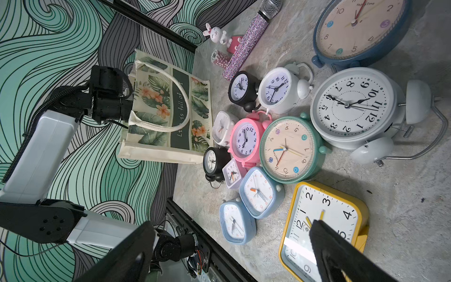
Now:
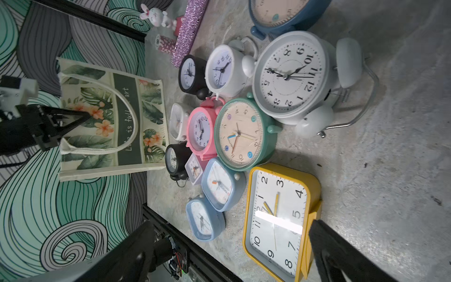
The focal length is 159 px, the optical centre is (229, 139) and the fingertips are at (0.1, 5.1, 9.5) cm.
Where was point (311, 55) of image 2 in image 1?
[376, 90]
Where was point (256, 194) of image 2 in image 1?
[298, 208]
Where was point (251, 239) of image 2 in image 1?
[287, 250]
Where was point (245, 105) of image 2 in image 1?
[297, 123]
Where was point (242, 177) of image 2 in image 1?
[282, 189]
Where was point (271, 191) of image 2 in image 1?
[315, 208]
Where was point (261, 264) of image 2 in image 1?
[298, 277]
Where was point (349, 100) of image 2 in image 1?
[410, 136]
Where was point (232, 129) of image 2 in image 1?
[280, 143]
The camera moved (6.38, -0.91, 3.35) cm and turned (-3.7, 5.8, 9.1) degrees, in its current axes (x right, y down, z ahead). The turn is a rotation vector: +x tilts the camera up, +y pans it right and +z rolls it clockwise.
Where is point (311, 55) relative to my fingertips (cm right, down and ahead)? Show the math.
In image 1: (376, 90)
Lens distortion: small
Without the rotation = (376, 90) rotated by (3.7, -5.8, -9.1) degrees = (342, 63)
Shift in x = 342 − 311 = 31 px
Pixels from centre = 342 − 229 = 113 px
Depth = (focal length × move right − pixels from centre × move ahead) / shift = (159 × 6.38 − 113 × 3.35) / 31 = (1014.42 − 378.55) / 31 = 635.87 / 31 = 20.5 cm
Right of the camera ≈ 10.7 cm
Down from the camera ≈ -10.1 cm
From the fingertips = (right, down, depth) − fingertips = (10.7, -10.1, 20.5) − (0.1, 5.1, 9.5) = (10.6, -15.2, 11.0) cm
Would closing now pinch that exact spot? no
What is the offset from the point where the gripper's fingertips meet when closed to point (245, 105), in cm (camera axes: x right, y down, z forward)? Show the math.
In image 1: (297, 123)
Lens distortion: small
Without the rotation = (297, 123) rotated by (3.7, -5.8, -9.1) degrees = (275, 104)
Shift in x = 275 − 245 = 30 px
Pixels from centre = 275 − 229 = 46 px
Depth = (focal length × move right − pixels from centre × move ahead) / shift = (159 × 6.38 − 46 × 3.35) / 30 = (1014.42 − 154.1) / 30 = 860.32 / 30 = 28.7 cm
Right of the camera ≈ 2.9 cm
Down from the camera ≈ -5.7 cm
From the fingertips = (right, down, depth) − fingertips = (2.9, -5.7, 28.7) − (0.1, 5.1, 9.5) = (2.8, -10.8, 19.2) cm
Would closing now pinch that exact spot? no
